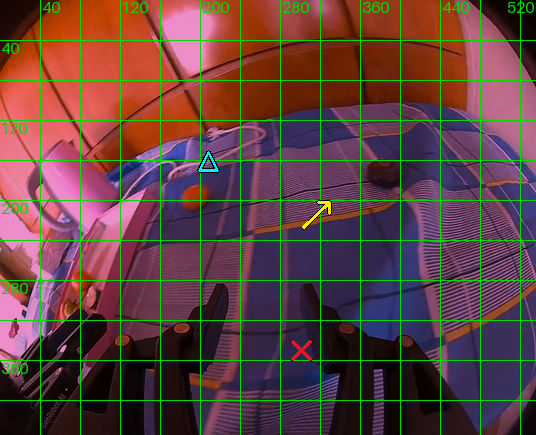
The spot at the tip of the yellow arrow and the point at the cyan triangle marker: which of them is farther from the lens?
The point at the cyan triangle marker
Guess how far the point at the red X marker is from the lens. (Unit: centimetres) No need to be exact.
13 cm
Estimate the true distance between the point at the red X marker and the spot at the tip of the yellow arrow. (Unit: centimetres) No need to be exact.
15 cm
